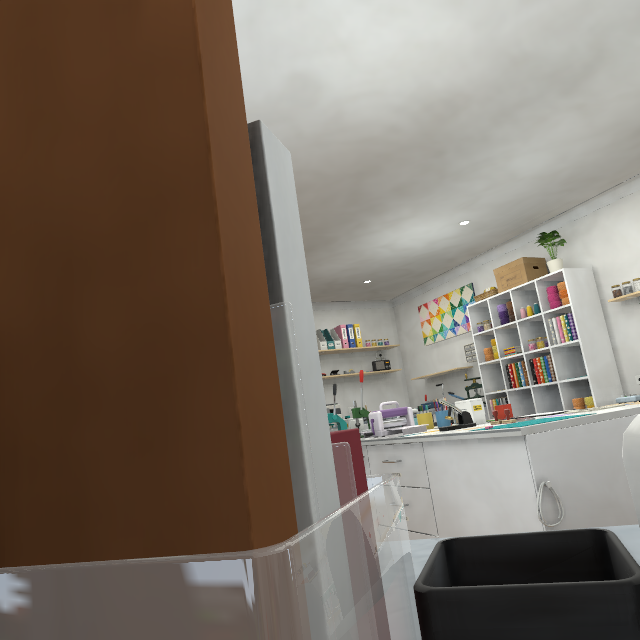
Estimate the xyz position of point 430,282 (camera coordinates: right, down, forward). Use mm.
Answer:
(1433, -486, 6878)

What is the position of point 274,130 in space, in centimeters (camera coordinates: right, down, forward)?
(-25.4, -105.8, 296.0)

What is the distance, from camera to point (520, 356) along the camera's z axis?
5.267 m

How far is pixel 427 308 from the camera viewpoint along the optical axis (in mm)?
6994

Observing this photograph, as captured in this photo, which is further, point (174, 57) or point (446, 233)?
point (446, 233)

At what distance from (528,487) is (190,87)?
7.002 ft

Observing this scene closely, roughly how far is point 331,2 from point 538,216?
3528 mm

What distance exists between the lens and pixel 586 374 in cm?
490.5

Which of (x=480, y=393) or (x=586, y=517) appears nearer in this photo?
(x=586, y=517)

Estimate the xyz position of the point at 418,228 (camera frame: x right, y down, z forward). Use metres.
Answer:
(0.903, -0.839, 4.862)

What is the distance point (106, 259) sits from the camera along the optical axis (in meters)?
0.163

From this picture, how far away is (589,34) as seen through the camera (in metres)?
2.534

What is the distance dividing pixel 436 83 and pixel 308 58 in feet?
2.397

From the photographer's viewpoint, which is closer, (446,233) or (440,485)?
(440,485)

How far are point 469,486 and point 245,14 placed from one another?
7.107 feet

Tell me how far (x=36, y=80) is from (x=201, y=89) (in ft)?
0.228

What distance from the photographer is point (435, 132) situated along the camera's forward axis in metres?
3.226

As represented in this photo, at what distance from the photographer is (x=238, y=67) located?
19.0 centimetres

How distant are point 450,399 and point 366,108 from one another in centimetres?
459.0

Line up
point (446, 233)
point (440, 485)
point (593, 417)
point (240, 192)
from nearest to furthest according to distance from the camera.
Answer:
point (240, 192) < point (593, 417) < point (440, 485) < point (446, 233)

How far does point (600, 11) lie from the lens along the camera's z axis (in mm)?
2390

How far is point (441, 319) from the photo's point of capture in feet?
22.130

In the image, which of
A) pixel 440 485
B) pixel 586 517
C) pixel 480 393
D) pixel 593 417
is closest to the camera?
pixel 586 517
